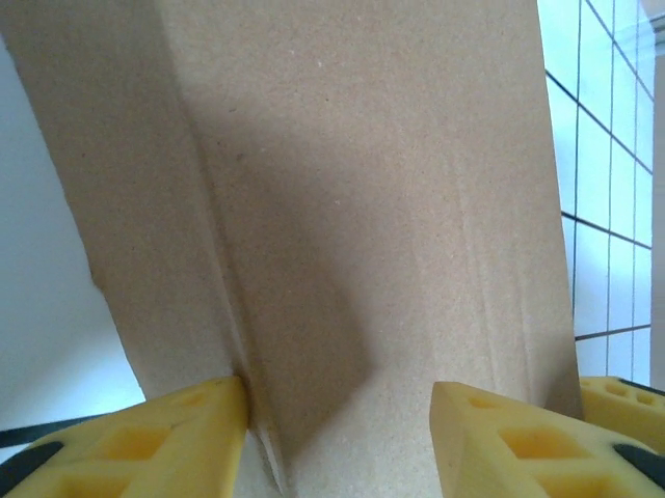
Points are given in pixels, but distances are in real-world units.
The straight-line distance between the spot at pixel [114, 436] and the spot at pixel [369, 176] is 3.0in.
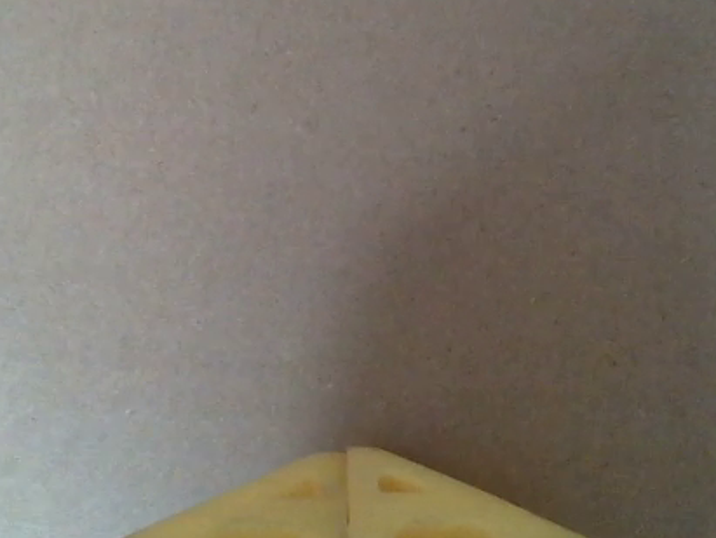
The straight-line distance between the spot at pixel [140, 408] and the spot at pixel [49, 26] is 2.6in.
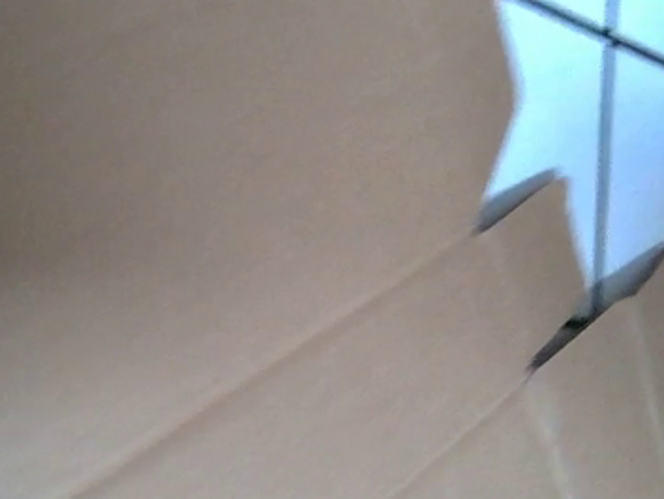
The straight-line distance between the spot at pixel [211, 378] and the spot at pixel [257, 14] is 3.4in.
